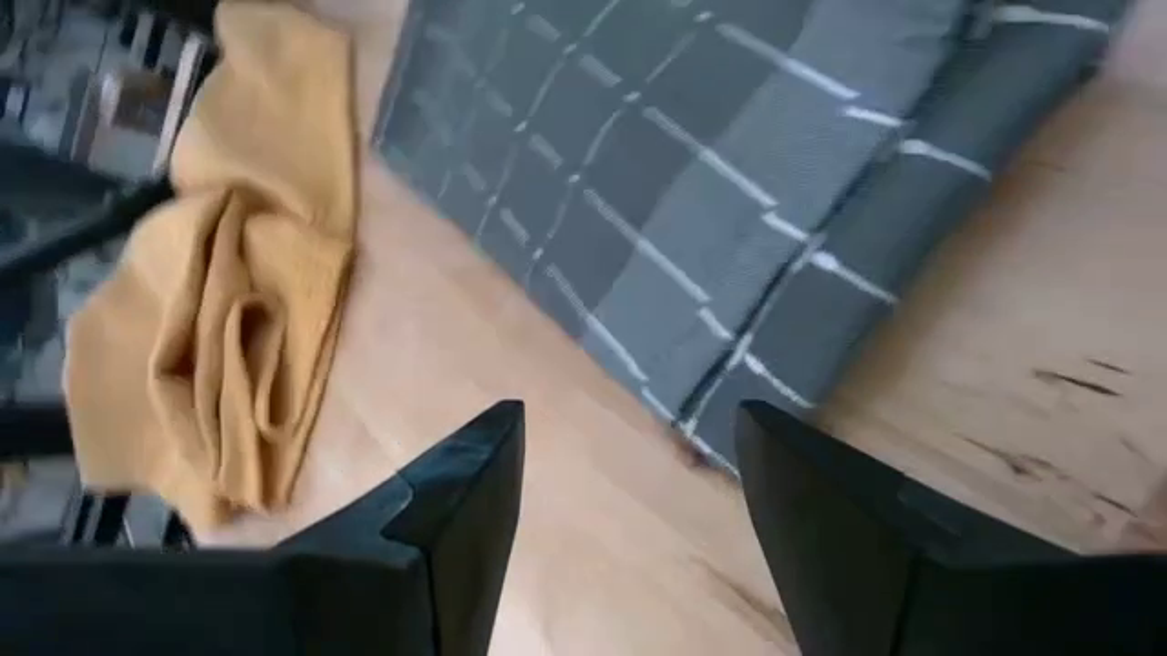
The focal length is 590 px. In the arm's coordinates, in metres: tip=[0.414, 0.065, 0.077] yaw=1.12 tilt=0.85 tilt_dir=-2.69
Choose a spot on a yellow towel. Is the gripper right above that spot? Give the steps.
Yellow towel: at (205, 328)
Where the gripper would land: (800, 421)
Gap right in the image ≈ -0.316 m
Gap up in the image ≈ 0.048 m
Image right, in the arm's axes = (cos(yaw), sin(yaw)) = (cos(1.12), sin(1.12)) = (0.436, 0.900)
Image up, in the arm's axes = (-sin(yaw), cos(yaw)) = (-0.900, 0.436)
Move = gap right × image right + gap up × image up = -0.316 × (0.436, 0.900) + 0.048 × (-0.900, 0.436) = (-0.181, -0.263) m
Target = tip + move = (0.414, 0.065) + (-0.181, -0.263) = (0.233, -0.198) m
Distance to move = √((-0.181)² + (-0.263)²) = 0.319 m
Lined up (within 0.02 m)? 0.319 ≥ 0.02, so no
